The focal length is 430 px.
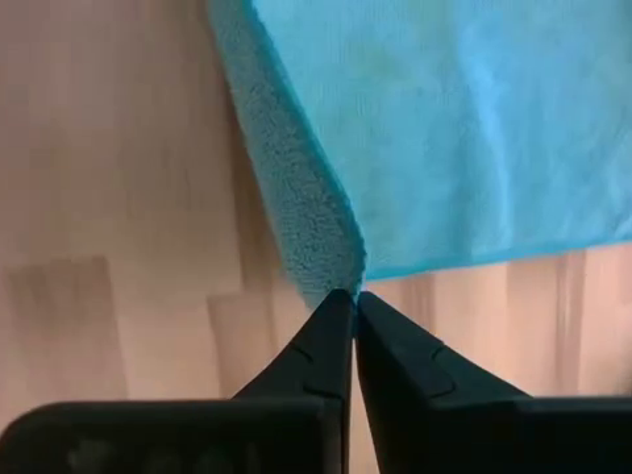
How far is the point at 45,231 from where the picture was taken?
5.29 inches

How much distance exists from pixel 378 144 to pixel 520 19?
0.10m

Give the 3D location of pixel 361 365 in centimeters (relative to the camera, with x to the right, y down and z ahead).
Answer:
(1.0, 2.8, 9.4)

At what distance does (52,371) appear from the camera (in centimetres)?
14.0

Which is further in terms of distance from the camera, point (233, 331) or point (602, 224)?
point (602, 224)

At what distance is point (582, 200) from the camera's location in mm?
228

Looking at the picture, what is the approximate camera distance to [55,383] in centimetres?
14.1

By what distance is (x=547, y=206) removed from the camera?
21.9 centimetres

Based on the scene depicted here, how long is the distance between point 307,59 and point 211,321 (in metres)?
0.10

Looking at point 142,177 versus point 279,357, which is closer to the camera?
point 279,357

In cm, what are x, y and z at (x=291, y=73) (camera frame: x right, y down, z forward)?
(-0.9, -6.1, 15.9)

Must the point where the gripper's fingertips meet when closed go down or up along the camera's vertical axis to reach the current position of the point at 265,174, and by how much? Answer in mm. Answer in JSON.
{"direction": "up", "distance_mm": 40}

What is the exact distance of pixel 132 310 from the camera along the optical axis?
0.15m

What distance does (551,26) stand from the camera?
204 mm

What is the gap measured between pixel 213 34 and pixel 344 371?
126mm

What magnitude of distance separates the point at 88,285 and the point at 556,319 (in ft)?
0.75

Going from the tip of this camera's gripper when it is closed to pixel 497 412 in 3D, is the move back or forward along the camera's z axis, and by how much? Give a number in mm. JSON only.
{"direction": "back", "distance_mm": 69}

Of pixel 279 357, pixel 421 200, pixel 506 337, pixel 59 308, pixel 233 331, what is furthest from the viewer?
pixel 506 337

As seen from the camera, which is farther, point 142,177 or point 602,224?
point 602,224

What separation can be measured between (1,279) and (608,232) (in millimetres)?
285

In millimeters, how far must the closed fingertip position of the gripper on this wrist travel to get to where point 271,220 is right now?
57

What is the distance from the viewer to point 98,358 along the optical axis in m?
0.14

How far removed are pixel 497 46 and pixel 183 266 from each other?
16.7 centimetres

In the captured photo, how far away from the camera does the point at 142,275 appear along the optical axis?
14.7 cm

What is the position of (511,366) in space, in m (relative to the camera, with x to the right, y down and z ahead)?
(0.103, 0.068, 0.223)

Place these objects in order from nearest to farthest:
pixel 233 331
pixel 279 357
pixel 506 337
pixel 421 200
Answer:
pixel 279 357 < pixel 233 331 < pixel 421 200 < pixel 506 337

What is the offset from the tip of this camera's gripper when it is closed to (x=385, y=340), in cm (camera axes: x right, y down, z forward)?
(0.0, 0.0, -3.2)
